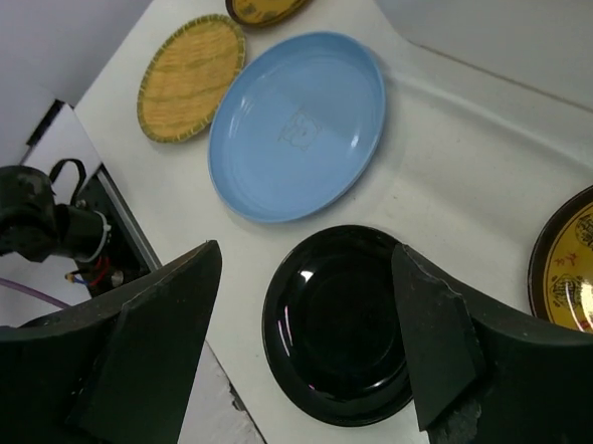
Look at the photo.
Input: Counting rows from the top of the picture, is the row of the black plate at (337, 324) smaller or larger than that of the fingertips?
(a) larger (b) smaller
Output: (a)
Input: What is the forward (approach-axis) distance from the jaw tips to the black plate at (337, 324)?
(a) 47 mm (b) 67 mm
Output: (a)
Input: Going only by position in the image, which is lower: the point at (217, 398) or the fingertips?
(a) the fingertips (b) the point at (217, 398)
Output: (b)
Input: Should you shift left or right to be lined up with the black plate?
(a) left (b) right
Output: (b)
